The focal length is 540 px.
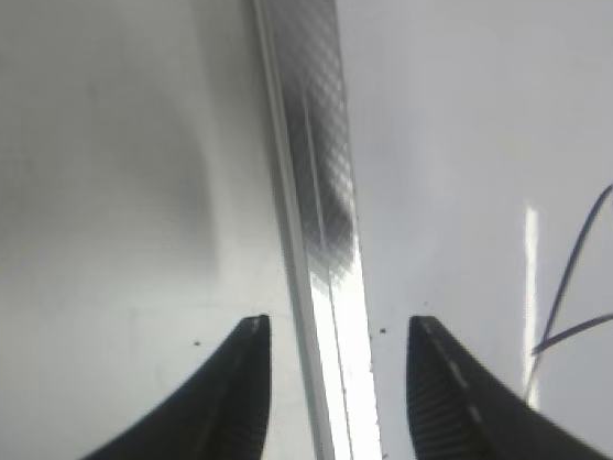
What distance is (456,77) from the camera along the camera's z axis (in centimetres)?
13.7

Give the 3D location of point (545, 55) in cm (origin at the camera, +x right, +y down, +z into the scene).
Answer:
(6.4, -4.6, 14.2)

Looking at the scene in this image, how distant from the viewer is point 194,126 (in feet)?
0.420

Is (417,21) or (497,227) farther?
(497,227)

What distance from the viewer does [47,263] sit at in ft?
0.426

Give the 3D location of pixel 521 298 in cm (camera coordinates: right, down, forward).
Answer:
(6.7, 2.1, 16.8)

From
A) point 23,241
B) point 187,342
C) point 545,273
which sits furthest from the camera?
point 545,273

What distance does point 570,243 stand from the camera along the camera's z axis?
0.166 meters

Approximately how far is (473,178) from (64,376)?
11.9 centimetres

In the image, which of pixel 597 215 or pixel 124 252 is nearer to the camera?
pixel 124 252

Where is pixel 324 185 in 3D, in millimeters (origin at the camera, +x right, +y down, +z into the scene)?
(4, -11, 137)

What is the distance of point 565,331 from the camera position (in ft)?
0.583

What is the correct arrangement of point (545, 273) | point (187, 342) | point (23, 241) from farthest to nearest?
point (545, 273)
point (187, 342)
point (23, 241)

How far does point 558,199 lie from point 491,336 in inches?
1.83

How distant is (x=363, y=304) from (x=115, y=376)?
0.225 ft

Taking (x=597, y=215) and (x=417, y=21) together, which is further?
(x=597, y=215)

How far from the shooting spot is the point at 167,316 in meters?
0.143

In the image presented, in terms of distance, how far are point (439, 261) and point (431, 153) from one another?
0.032 metres

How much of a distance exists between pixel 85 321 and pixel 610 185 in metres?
0.154

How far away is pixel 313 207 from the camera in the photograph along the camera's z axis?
139 mm

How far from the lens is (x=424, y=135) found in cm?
14.0

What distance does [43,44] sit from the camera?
0.372 feet

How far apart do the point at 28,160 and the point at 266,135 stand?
0.053 m
